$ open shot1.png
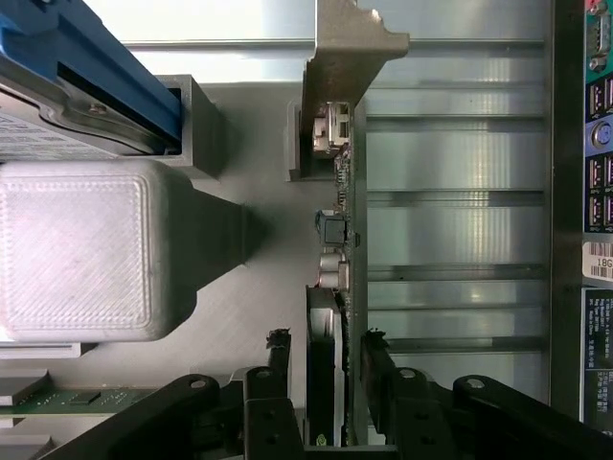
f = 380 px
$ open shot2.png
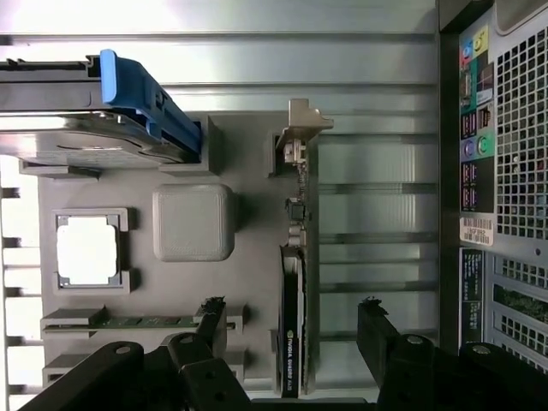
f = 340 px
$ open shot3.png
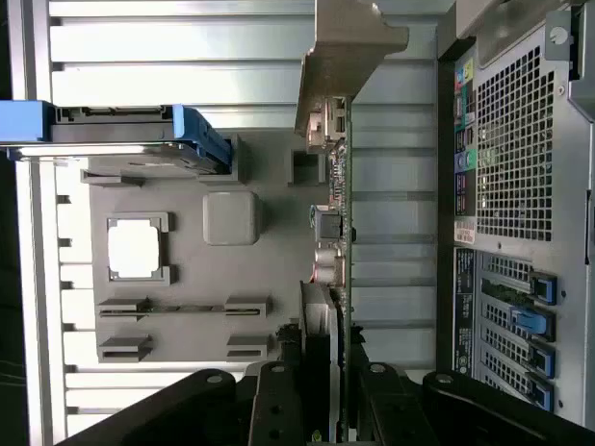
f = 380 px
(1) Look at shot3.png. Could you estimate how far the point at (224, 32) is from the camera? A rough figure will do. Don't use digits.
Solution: thirteen inches
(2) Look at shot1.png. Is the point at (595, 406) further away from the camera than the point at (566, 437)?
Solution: yes
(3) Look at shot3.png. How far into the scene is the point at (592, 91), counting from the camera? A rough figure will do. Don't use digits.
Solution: seven inches
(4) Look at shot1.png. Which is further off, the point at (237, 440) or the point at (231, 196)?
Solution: the point at (231, 196)
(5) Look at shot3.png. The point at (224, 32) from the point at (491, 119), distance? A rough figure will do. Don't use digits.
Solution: nine inches
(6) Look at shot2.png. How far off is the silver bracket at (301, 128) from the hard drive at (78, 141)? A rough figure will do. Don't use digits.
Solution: four inches
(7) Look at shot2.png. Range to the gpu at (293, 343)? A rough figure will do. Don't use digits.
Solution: seven inches
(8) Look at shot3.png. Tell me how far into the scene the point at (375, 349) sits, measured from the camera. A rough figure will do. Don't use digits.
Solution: fourteen inches
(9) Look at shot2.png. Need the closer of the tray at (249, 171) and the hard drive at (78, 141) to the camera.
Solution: the hard drive
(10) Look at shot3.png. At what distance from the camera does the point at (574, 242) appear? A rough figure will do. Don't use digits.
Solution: seven inches
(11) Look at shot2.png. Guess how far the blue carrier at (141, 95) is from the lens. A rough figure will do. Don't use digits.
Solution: five inches
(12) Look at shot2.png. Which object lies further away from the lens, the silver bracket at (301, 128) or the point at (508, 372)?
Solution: the silver bracket at (301, 128)
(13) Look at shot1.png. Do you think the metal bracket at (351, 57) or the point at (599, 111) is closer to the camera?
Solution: the metal bracket at (351, 57)
